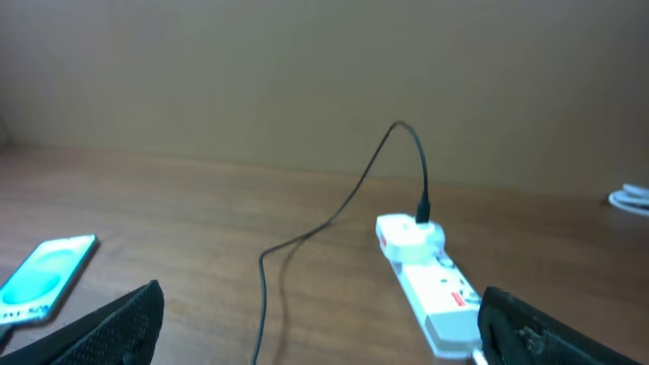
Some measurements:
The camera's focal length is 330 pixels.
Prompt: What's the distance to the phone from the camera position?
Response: Around 0.360 m.

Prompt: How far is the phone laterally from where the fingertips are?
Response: Close to 0.310 m to the left.

